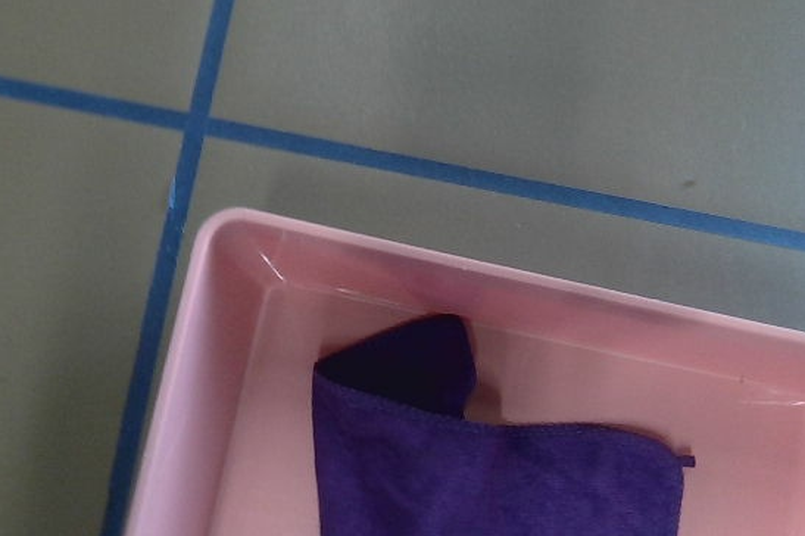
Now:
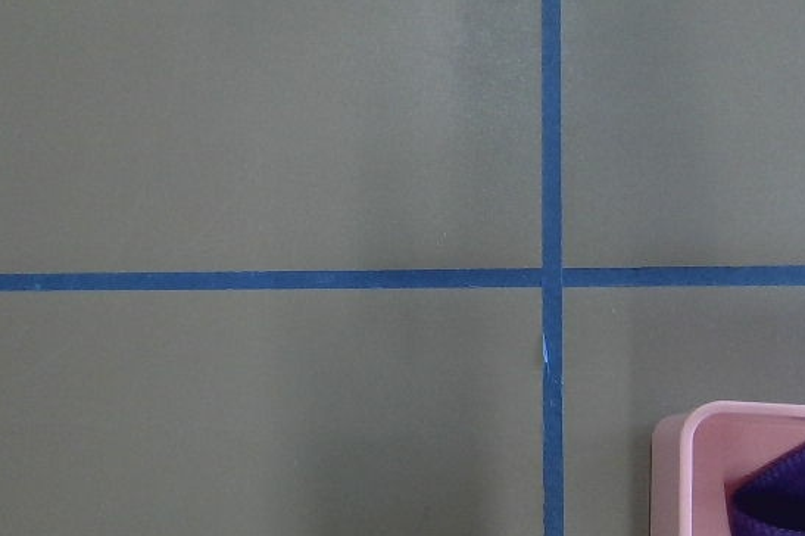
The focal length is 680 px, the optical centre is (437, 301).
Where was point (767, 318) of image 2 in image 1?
[395, 204]
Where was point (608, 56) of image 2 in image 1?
out of view
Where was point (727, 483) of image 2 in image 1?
[321, 353]
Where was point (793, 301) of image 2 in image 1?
[422, 192]
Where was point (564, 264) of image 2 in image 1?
[212, 113]
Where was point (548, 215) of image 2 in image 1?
[206, 62]
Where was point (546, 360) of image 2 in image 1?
[172, 205]
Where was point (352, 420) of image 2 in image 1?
out of view
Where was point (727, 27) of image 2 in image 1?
out of view
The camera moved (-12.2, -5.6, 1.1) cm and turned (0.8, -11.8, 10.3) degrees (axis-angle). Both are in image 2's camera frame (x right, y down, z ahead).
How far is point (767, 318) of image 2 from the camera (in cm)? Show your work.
Match in image 1: (395, 204)
Lens distortion: small
Corrected for the turn = (395, 204) rotated by (-0.8, 11.8, -10.3) degrees = (519, 210)
Parallax in x = 519 - 767 = -248 px
Pixels from centre = 519 - 437 = 82 px
Depth = (focal length * move right - pixels from centre * move ahead) / parallax = (680 * (-12.2) - 82 * 1.1) / (-248) = (-8296 - 90.2) / (-248) = -8386.2 / (-248) = 33.8 cm
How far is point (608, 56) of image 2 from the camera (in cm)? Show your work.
Match in image 1: out of view, so can't triangulate
Depth by eye ≈ 36.1 cm
